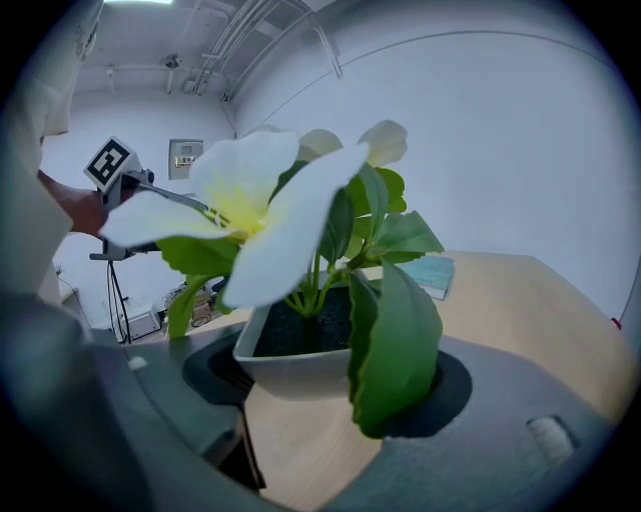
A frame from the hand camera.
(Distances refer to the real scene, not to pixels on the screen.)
- spatial distance the point at (443, 317) to the point at (451, 314): 2cm
- depth diff the point at (224, 135) - the point at (420, 178): 89cm
- point-to-point distance the point at (437, 172)–the point at (420, 178): 9cm
- how much farther the point at (213, 137) is than the point at (443, 317): 123cm
- further back: the point at (451, 314) or the point at (437, 172): the point at (437, 172)
- camera depth of the point at (445, 254): 58cm
- the point at (445, 254)–the point at (224, 135) distance: 267cm
